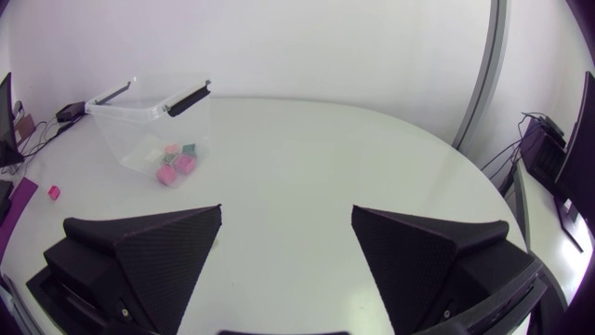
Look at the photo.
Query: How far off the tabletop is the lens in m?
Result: roughly 0.285 meters
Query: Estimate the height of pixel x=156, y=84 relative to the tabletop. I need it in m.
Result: roughly 0.150 meters
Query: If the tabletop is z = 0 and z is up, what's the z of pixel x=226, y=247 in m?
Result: roughly 0.000 meters
